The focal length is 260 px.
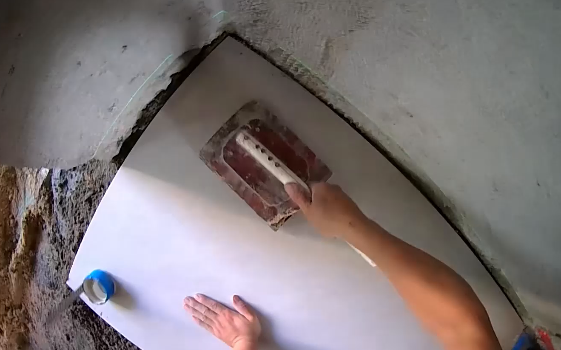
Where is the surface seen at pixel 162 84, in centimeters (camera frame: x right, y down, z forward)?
(-25.2, -19.8, 49.9)

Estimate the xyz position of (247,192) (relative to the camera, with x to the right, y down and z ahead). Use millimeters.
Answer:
(-61, 33, 478)

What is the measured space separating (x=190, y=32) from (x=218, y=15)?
71 mm

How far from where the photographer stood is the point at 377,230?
349mm

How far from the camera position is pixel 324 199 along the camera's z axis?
39.3 cm

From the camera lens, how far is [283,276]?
1.695 feet

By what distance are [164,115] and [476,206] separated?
67.5 cm

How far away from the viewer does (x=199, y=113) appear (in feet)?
1.844

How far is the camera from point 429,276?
0.289 m

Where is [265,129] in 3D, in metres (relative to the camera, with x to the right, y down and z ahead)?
(-0.029, -0.085, 0.486)

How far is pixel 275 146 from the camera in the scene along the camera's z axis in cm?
47.4

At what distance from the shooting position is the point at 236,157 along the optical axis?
0.475 meters

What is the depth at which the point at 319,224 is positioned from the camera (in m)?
0.383

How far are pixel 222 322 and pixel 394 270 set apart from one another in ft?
1.245

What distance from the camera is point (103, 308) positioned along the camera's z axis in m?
0.474

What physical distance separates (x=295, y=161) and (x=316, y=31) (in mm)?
229

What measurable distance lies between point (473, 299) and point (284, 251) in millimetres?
369

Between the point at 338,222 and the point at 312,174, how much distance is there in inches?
5.31
